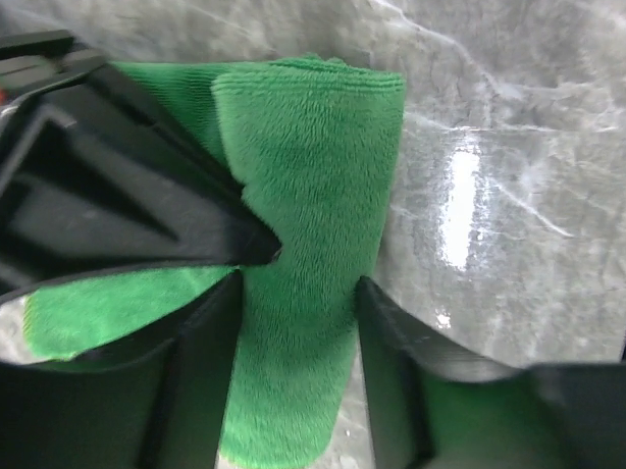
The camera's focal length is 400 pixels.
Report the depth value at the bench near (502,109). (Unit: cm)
About 14.7 cm.
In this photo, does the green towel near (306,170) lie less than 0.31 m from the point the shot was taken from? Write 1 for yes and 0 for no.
1
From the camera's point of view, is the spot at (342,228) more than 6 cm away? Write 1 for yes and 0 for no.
1
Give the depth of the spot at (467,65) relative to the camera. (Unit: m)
About 0.144 m.
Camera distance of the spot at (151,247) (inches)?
About 5.2 in.
